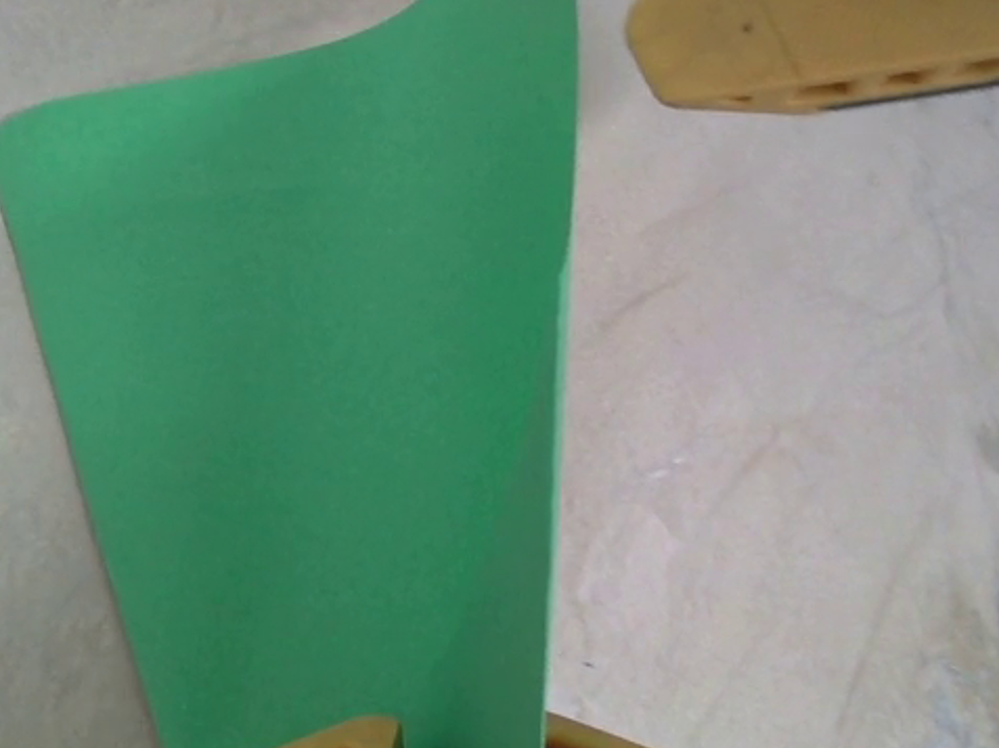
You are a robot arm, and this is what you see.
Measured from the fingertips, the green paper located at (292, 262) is 71 mm away.
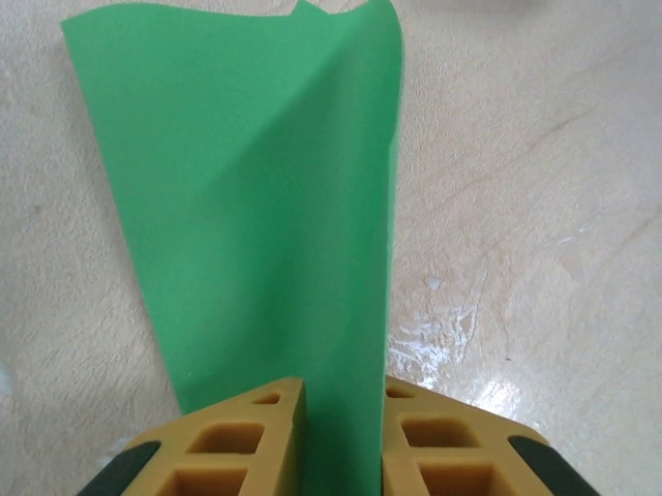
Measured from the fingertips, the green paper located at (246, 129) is 71 mm away.
